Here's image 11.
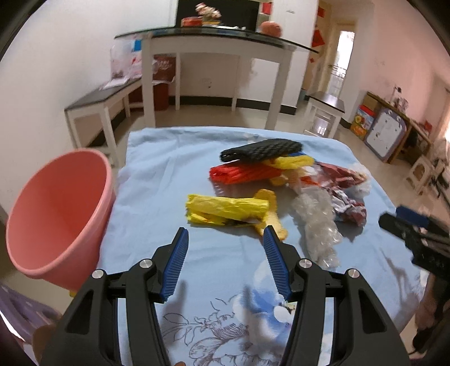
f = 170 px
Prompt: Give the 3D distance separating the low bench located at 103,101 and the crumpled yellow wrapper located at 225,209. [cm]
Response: 89 centimeters

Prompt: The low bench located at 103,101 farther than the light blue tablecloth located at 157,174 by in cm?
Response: 41 centimeters

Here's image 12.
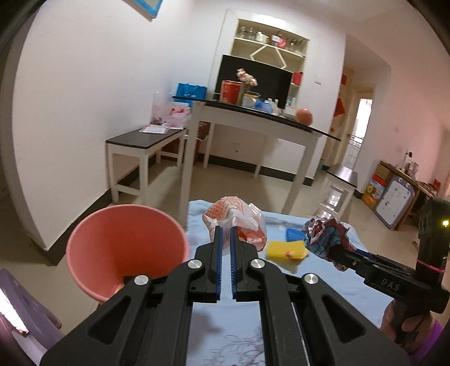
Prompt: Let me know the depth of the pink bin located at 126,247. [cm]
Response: 34 centimeters

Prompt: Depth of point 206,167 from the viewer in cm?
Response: 196 centimeters

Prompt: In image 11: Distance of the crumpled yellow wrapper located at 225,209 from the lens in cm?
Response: 18 centimeters

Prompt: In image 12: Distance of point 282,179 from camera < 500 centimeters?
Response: Yep

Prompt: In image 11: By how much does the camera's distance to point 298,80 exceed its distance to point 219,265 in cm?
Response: 152 centimeters

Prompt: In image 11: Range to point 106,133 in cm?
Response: 77 centimeters

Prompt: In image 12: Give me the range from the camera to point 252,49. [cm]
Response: 159 centimeters

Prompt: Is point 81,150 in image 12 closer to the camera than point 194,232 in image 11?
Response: Nope

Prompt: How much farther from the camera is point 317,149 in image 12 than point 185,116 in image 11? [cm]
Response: 44 centimeters

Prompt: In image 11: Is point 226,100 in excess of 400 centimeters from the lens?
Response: Nope

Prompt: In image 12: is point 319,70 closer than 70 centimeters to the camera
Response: Nope

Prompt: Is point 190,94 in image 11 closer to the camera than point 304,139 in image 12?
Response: Nope

